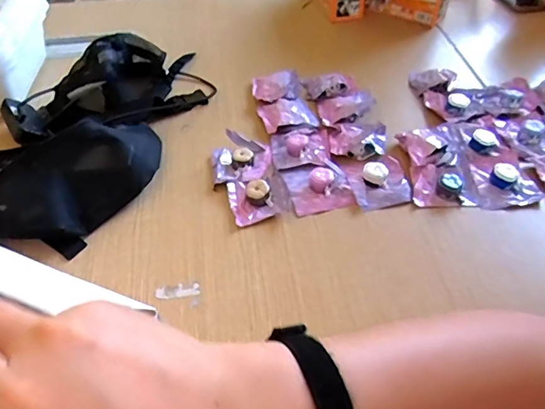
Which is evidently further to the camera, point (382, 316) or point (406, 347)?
point (382, 316)

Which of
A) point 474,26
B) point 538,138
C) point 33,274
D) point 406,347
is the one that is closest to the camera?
point 406,347

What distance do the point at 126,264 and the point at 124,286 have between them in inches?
1.30

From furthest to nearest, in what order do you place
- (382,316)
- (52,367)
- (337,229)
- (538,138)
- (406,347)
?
1. (538,138)
2. (337,229)
3. (382,316)
4. (406,347)
5. (52,367)

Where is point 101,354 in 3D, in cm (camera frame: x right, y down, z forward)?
(-7.2, 6.3, 20.0)

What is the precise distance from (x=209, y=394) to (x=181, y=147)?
56.2cm

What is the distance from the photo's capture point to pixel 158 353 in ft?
0.714

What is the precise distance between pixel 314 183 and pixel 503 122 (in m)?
0.325

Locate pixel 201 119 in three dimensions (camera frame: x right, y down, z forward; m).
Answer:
(-0.117, -0.141, 0.783)

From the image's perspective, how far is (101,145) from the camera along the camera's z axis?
0.662 m

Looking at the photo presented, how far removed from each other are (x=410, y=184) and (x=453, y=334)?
37.9 cm

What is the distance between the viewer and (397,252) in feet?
1.935

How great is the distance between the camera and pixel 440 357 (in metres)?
0.282

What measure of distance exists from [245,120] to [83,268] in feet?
1.126

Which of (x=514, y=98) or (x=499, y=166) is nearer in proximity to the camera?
(x=499, y=166)

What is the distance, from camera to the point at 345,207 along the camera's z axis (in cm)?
64.3

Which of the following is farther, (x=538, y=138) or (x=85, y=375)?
(x=538, y=138)

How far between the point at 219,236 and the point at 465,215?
0.324 metres

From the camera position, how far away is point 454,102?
30.13 inches

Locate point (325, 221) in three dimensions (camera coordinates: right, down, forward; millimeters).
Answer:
(70, 22, 626)

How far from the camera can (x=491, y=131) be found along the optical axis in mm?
706

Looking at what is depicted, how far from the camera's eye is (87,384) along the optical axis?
0.192 metres

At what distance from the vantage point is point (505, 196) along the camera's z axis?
2.089 feet
